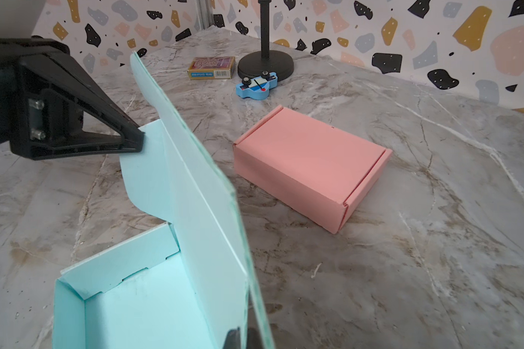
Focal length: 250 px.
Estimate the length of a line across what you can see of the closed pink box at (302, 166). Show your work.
Physical span ≈ 11.0 cm
Edges: (281, 201), (328, 125)
Apparent span = sqrt((328 - 281)^2 + (201 - 125)^2) = 89 px
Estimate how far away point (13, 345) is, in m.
0.23
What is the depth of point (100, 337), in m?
0.22
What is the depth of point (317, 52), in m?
0.58
